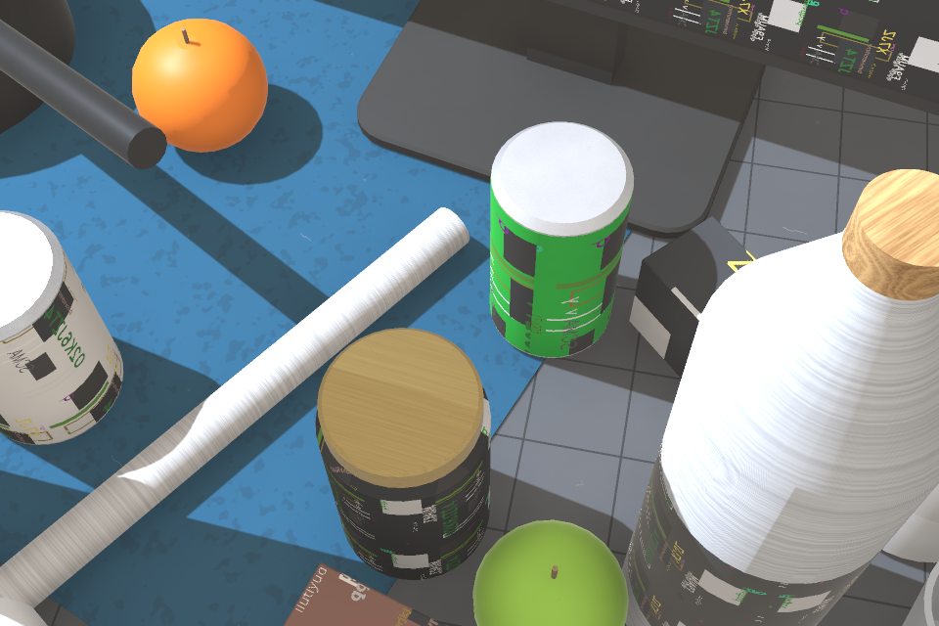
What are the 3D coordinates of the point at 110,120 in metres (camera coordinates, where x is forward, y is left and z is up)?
(0.555, 0.171, 0.091)

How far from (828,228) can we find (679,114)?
4.35 inches

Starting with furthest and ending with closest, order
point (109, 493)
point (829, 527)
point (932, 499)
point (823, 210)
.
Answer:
point (823, 210)
point (109, 493)
point (932, 499)
point (829, 527)

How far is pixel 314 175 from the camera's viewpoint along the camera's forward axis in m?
0.689

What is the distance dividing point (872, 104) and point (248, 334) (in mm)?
400

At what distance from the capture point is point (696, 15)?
2.045 ft

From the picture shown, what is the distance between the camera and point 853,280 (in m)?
0.303

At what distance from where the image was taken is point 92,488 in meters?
0.589

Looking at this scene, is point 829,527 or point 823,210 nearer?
point 829,527

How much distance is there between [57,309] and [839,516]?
1.156ft

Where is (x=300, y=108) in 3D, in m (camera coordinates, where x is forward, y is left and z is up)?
(0.716, 0.103, 0.126)

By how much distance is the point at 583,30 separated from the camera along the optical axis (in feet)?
2.234

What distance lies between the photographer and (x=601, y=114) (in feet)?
2.289

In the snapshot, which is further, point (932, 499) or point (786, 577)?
point (932, 499)

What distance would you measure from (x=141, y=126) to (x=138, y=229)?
0.438 feet

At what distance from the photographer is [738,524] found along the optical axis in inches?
14.92

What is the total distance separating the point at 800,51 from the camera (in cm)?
61.5

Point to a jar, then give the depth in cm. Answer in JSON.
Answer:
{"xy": [407, 451], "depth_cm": 46.0}
